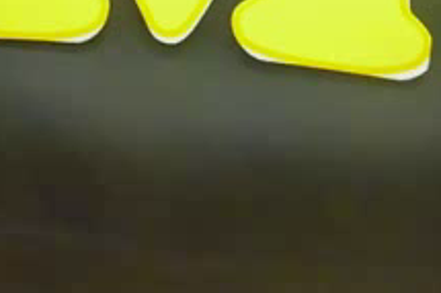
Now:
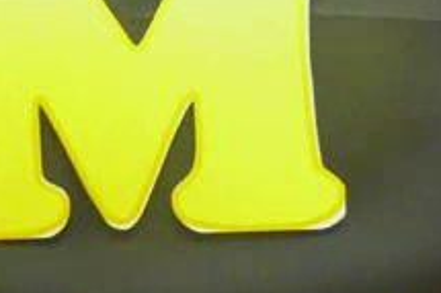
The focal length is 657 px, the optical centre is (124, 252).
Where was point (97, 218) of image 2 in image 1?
[140, 27]
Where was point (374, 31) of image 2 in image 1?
out of view
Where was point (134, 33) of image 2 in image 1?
out of view
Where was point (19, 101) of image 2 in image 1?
out of view
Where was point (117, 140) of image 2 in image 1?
out of view
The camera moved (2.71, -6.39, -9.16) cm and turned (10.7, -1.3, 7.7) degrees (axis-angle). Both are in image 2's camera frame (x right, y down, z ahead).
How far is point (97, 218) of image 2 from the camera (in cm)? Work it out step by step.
Same point in image 1: (140, 27)
Lens distortion: too large to triangulate
Depth by eye ≈ 58.6 cm
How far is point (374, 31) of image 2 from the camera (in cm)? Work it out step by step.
Same point in image 1: out of view, so can't triangulate
Depth by eye ≈ 55.2 cm
